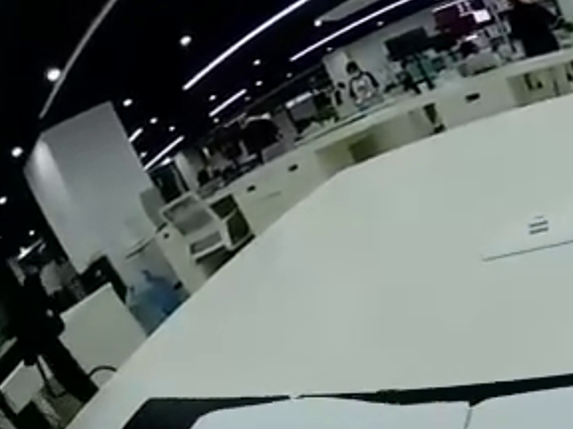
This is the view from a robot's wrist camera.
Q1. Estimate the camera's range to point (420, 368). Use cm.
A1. About 17.7 cm.

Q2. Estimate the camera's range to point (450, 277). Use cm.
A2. About 24.4 cm.

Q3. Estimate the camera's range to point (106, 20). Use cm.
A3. About 345.8 cm.

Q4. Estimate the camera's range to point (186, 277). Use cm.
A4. About 346.7 cm.

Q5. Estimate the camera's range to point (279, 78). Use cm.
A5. About 605.4 cm.

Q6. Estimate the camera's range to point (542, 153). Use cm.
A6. About 38.1 cm.

